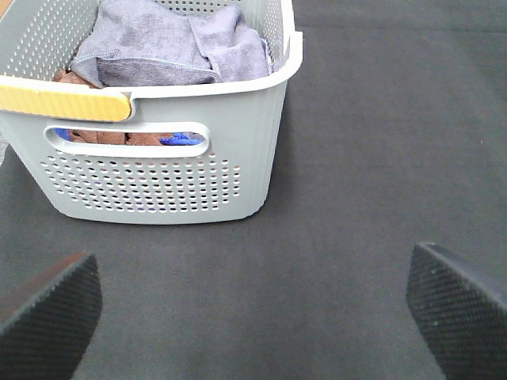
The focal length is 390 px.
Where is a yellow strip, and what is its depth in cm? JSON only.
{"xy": [64, 101], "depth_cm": 25.9}
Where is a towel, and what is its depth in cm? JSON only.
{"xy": [169, 43], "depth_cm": 51.4}
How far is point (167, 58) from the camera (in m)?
0.498
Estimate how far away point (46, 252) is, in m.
0.391
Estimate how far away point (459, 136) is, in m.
0.513
